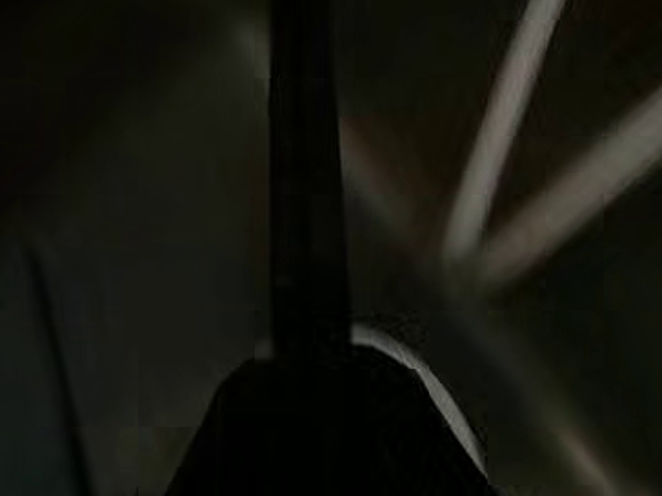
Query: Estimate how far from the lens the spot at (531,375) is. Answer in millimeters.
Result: 382 millimeters
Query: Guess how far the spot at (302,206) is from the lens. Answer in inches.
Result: 4.0 inches
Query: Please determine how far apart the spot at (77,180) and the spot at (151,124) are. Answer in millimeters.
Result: 40 millimeters
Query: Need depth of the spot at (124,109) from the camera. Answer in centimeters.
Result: 29.8 centimeters
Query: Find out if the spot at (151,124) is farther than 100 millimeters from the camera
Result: Yes
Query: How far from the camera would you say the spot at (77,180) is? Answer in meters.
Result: 0.287 meters
